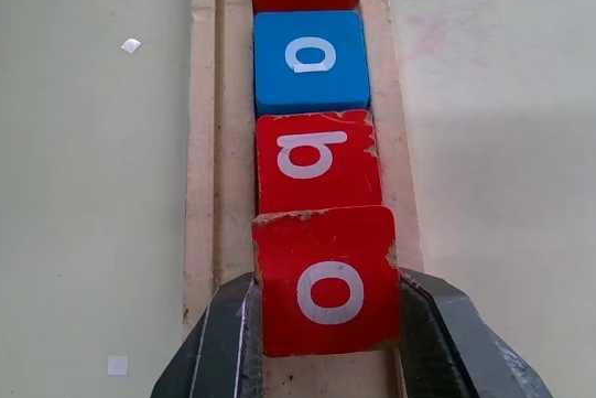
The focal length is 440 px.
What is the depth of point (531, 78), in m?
0.13
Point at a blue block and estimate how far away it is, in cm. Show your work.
Position in the image: (311, 68)
Endpoints: (254, 63), (365, 60)
Size in pixels = √((365 - 254)² + (63 - 60)²) = 111 px
Real size ≈ 3.1 cm
Depth = focal length · real size / size in pixels = 440 · 3.1 / 111 = 12.3 cm
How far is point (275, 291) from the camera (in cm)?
9.4
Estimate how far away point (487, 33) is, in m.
0.14
